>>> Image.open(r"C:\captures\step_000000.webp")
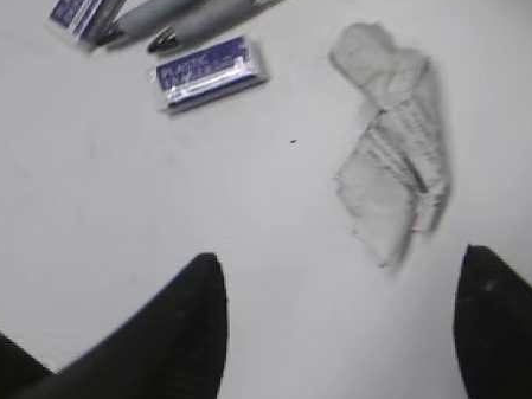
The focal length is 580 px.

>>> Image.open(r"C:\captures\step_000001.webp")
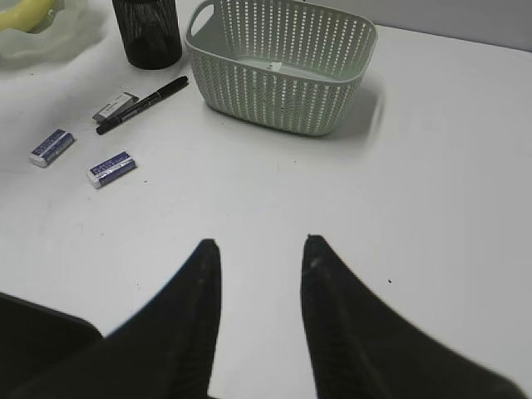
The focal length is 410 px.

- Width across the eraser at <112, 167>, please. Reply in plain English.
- The eraser at <112, 167> is roughly 2.1 cm across.
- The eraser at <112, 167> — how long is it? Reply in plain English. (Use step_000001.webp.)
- Along its longest axis, the eraser at <112, 167> measures 4.7 cm.
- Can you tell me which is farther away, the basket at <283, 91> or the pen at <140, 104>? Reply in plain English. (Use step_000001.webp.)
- Between the basket at <283, 91> and the pen at <140, 104>, the one lying at greater depth is the pen.
